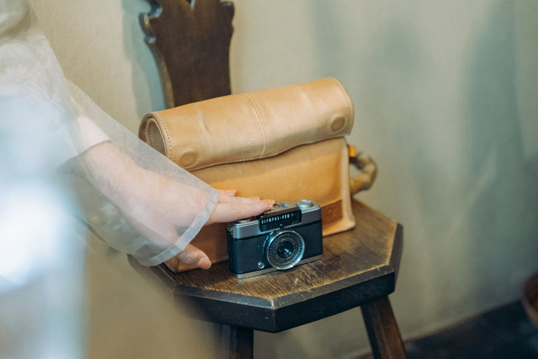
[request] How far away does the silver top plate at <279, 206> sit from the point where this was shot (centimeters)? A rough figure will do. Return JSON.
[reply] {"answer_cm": 64}
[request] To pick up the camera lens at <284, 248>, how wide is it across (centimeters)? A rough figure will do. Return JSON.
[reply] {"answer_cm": 4}
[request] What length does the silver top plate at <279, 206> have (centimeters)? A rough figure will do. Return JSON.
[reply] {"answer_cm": 10}
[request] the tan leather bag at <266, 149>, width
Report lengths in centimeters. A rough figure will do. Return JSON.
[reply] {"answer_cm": 26}
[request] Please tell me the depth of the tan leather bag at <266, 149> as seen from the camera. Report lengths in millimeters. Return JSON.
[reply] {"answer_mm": 657}
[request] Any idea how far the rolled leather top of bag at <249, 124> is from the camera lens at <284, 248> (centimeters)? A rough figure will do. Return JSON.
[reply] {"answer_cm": 14}
